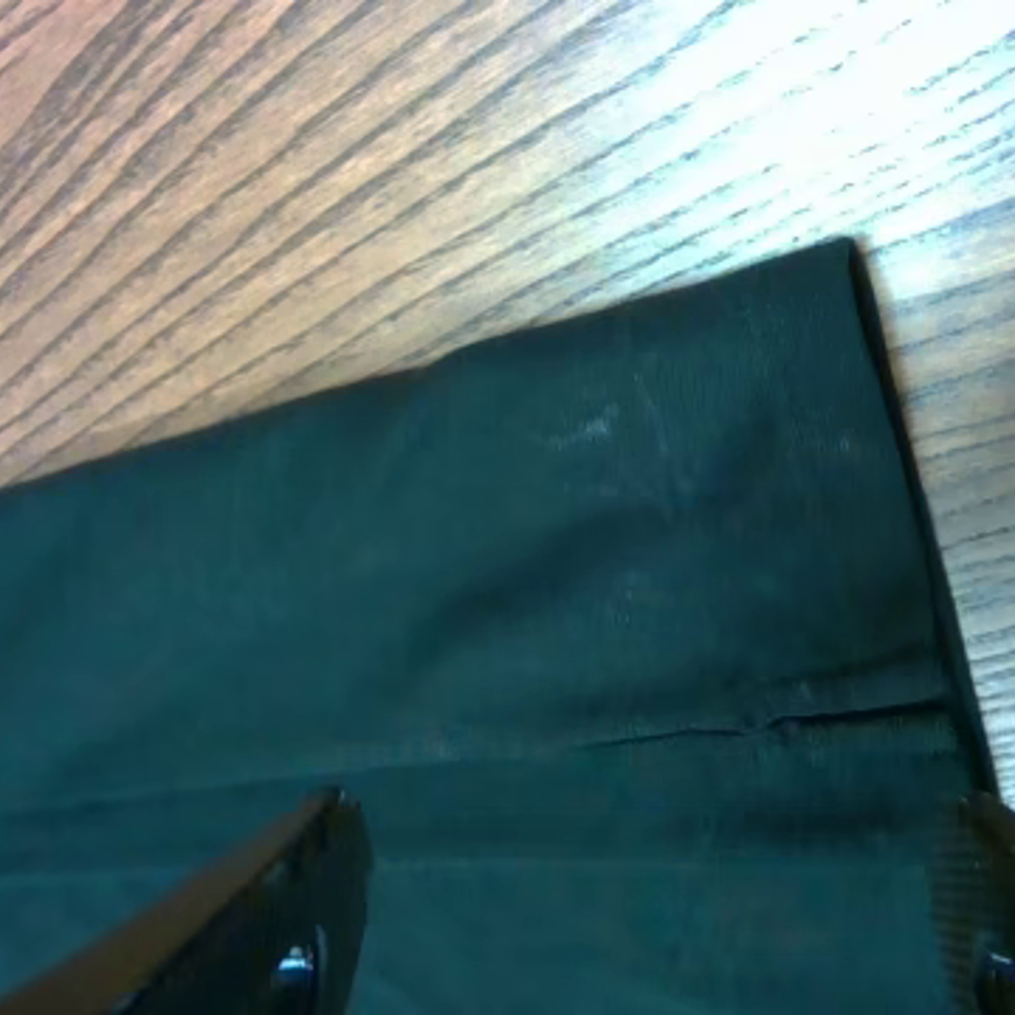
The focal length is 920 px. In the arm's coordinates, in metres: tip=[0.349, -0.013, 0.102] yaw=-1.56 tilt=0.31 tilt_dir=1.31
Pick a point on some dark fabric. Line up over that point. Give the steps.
Dark fabric: pixel (525, 593)
Spot straight below the gripper: (800, 505)
Error right in the picture: about -0.065 m
Error up in the picture: about -0.031 m
Picture right, in the arm's axes = (cos(yaw), sin(yaw)) = (cos(-1.56), sin(-1.56)) = (0.011, -1.000)
Picture up, in the arm's axes = (-sin(yaw), cos(yaw)) = (1.000, 0.011)
Move = error right * picture right + error up * picture up = -0.065 * (0.011, -1.000) + (-0.031) * (1.000, 0.011) = (-0.032, 0.065) m
Target = tip + move = (0.349, -0.013) + (-0.032, 0.065) = (0.317, 0.052) m
Distance to move = sqrt((-0.032)^2 + 0.065^2) = 0.072 m
Already lined up (within 0.02 m)? 0.072 >= 0.02, so no
